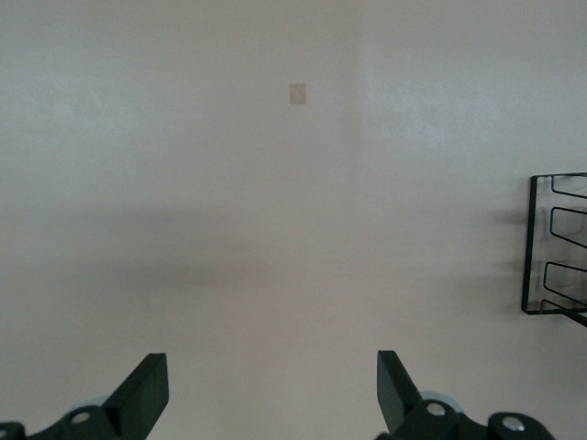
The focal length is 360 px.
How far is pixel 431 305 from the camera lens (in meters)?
0.582

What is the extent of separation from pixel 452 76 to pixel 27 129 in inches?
25.02

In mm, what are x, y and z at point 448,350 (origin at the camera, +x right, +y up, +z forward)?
(258, -214, 597)

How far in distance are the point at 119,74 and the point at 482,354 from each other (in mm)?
728

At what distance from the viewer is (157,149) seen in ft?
1.754

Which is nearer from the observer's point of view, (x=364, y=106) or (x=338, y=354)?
(x=364, y=106)

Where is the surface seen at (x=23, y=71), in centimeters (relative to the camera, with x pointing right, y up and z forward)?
(-39.7, 22.2, 51.3)

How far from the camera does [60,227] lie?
556 mm

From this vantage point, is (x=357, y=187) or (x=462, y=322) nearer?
(x=357, y=187)

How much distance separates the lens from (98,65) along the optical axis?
512 mm

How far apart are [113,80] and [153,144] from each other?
0.349 feet

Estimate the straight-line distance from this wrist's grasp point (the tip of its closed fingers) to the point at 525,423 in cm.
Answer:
10.1

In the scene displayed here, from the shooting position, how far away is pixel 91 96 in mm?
520

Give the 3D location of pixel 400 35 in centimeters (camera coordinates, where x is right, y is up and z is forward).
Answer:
(14.9, 27.0, 50.5)

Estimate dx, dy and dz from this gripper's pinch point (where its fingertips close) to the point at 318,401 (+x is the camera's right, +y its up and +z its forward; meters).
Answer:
(0.049, -0.248, 0.451)

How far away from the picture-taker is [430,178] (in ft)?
1.784

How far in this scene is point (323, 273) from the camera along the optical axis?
0.572 meters

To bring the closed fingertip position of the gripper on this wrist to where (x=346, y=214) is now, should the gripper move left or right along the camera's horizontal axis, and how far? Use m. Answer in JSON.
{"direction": "right", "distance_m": 0.088}

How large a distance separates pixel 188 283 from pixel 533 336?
582mm

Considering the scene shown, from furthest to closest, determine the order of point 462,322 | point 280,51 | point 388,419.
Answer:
point 462,322, point 280,51, point 388,419

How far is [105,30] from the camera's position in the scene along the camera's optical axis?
503 mm

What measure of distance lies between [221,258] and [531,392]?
1.908ft

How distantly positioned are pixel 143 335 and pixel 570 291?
0.709 m

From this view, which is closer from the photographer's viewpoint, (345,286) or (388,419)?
(388,419)

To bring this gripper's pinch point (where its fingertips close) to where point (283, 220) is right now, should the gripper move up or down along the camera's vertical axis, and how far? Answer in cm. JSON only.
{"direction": "up", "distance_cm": 6.8}

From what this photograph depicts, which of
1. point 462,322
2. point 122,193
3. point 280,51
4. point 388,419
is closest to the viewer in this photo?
point 388,419

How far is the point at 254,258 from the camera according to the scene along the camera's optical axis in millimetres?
567
